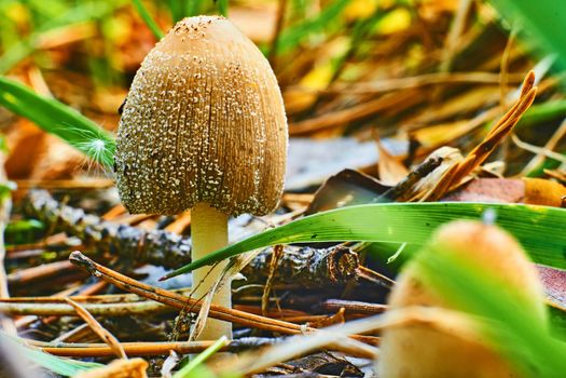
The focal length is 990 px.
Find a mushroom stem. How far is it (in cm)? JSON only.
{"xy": [209, 275], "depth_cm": 16.1}
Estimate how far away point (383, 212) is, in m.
0.13
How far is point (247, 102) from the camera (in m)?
0.15
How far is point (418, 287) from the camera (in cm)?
11.0
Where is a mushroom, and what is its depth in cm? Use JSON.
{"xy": [204, 137], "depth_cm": 14.7}
